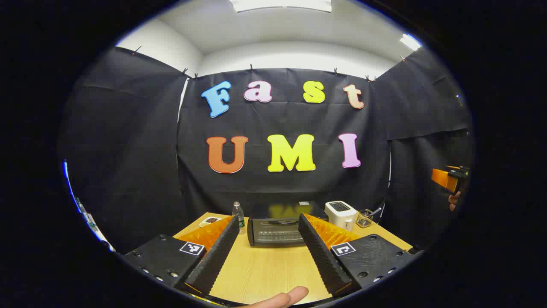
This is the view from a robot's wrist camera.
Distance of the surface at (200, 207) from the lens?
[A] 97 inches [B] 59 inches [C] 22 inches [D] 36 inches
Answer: D
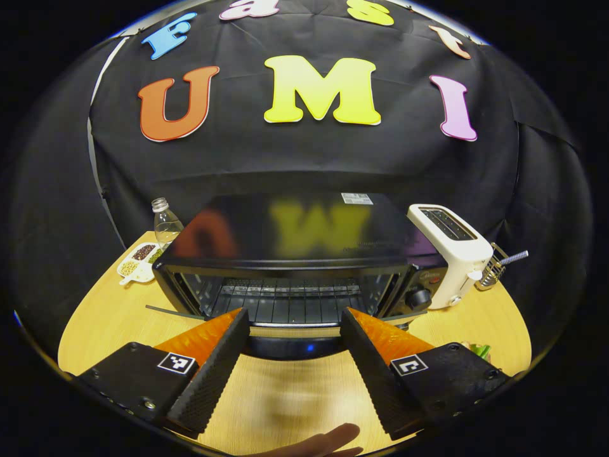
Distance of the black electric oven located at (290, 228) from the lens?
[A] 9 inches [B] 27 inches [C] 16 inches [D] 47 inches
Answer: A
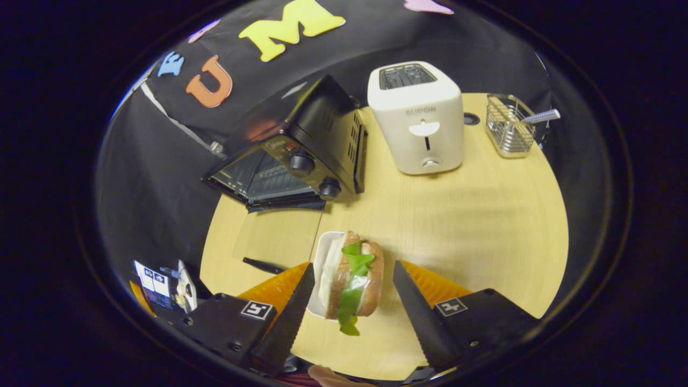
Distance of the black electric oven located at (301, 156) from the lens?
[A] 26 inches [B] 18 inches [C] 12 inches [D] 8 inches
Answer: D
